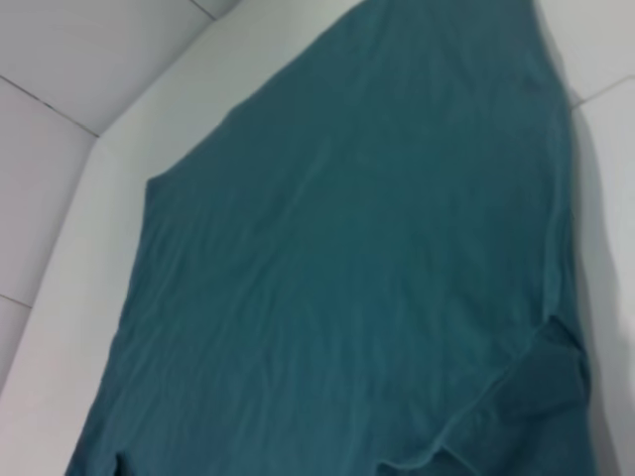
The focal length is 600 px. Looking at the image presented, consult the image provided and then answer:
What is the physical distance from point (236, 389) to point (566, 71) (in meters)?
0.314

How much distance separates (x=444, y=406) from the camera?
1.015ft

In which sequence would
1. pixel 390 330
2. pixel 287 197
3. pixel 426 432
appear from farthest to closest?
pixel 287 197
pixel 390 330
pixel 426 432

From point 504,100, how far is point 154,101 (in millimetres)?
760

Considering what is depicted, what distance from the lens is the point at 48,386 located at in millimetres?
764

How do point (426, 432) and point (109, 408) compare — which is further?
point (109, 408)

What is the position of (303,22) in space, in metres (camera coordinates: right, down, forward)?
(-0.023, -0.253, 0.700)

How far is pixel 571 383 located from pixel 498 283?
0.077 metres

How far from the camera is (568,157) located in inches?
12.82

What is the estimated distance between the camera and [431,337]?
13.28 inches

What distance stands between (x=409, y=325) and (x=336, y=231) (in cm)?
12.1

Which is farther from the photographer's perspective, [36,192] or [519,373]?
[36,192]

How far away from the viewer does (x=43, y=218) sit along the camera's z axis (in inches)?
42.10

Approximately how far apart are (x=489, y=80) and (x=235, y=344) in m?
0.276

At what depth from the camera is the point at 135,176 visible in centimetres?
89.9

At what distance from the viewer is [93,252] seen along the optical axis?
0.879 metres

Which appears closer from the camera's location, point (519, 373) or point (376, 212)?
point (519, 373)

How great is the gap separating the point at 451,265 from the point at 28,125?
994 millimetres

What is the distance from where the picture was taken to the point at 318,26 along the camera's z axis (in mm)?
661

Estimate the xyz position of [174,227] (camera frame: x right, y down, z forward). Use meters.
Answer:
(-0.171, -0.014, 0.692)

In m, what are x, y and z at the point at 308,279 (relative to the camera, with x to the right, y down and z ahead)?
(-0.011, 0.030, 0.453)

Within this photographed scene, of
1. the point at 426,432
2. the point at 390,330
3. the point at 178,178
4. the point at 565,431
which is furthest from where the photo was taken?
the point at 178,178

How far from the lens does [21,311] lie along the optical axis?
99.1 cm
